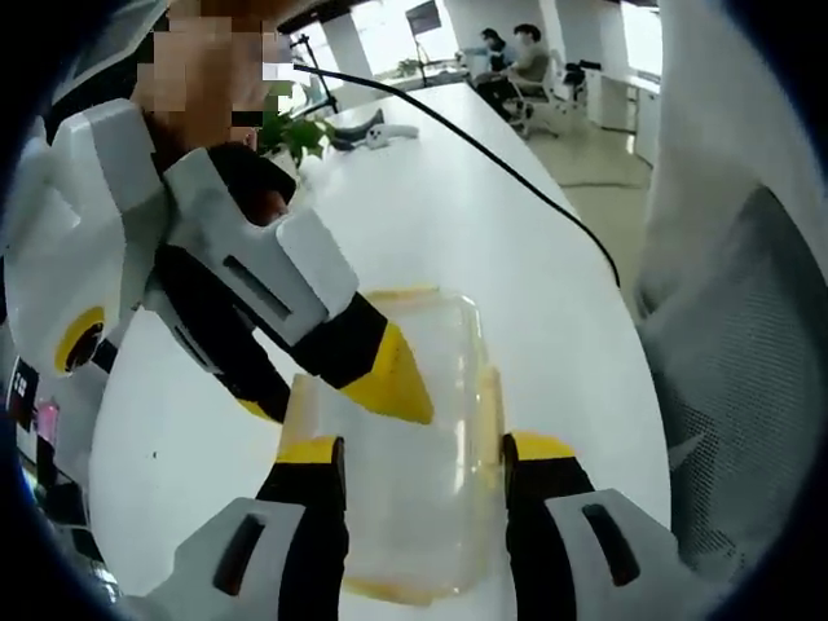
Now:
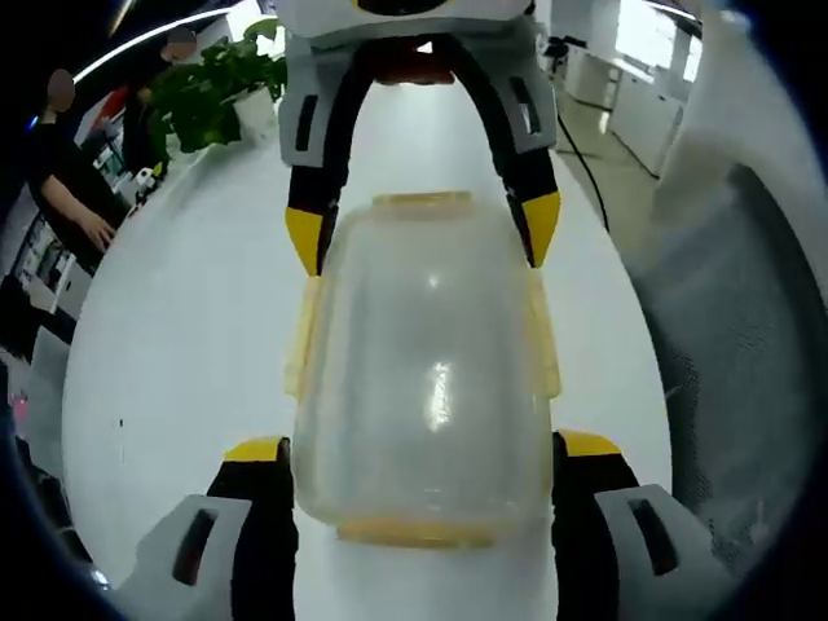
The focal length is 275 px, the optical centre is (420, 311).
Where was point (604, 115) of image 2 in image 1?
[630, 139]
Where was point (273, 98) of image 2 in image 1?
[295, 163]
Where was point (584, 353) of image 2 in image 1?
[578, 431]
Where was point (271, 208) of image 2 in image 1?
hidden
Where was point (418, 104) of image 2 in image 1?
[433, 161]
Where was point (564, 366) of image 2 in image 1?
hidden
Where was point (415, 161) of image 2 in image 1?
[426, 229]
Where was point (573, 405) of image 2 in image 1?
hidden
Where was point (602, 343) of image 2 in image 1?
[600, 419]
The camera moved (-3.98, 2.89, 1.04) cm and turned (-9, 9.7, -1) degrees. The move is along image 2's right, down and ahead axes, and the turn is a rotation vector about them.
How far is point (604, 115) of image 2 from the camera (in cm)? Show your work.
In image 1: (630, 139)
Lens distortion: too large to triangulate
Depth by eye ≈ 213.2 cm
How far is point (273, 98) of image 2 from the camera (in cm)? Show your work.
In image 1: (295, 163)
Lens distortion: too large to triangulate
Depth by eye ≈ 36.4 cm
